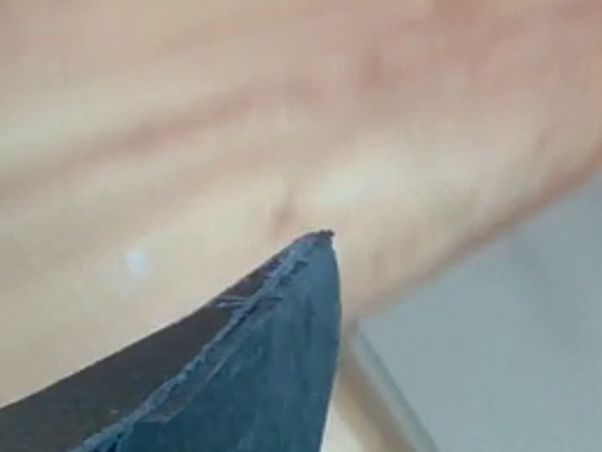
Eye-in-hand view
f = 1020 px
Please compare the surface at <141, 78> and the surface at <99, 448> and say which is nearer to the camera.

The surface at <99, 448>.

Looking at this photo, is the surface at <436, 172> farther from the camera than the surface at <293, 396>? Write 1 for yes and 0 for no.

1

Work out how far the surface at <364, 33> is from the camera's viewpoint.

Approximately 58.2 centimeters.

How far does the camera sit from the surface at <141, 268>?

Approximately 49.0 centimeters.

Tell me how far into the scene the surface at <361, 270> sits, measured from the camera.

Approximately 52.6 centimeters.

Distance of the surface at <364, 33> relative to the surface at <436, 172>?

Approximately 9.1 centimeters.

